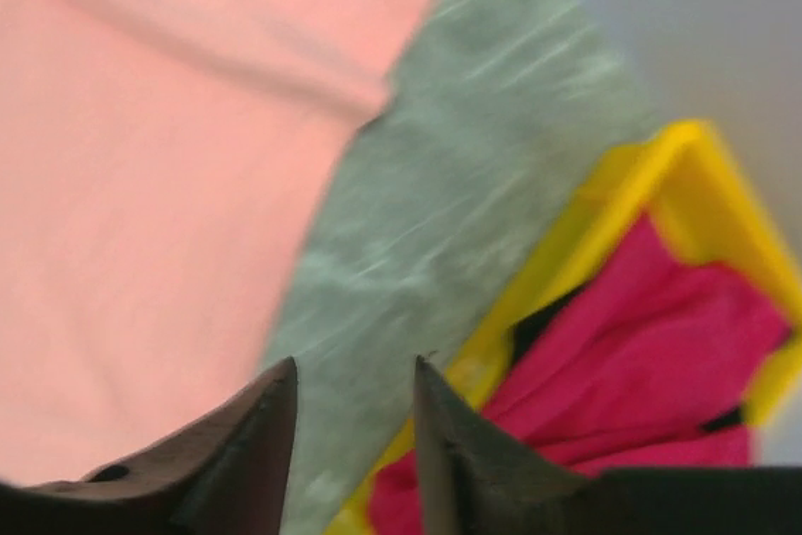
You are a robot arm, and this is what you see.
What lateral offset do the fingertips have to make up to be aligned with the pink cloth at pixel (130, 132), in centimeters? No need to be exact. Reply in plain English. The TCP must translate sideways to align with the pink cloth at pixel (130, 132), by 11 cm left.
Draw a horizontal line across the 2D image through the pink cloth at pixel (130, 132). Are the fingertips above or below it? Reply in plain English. The fingertips appear below the pink cloth at pixel (130, 132) in the 2D image.
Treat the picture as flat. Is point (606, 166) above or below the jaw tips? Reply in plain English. Point (606, 166) appears above the jaw tips in the picture.
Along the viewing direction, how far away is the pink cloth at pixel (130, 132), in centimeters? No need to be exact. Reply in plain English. The depth at the pink cloth at pixel (130, 132) is 26 cm.
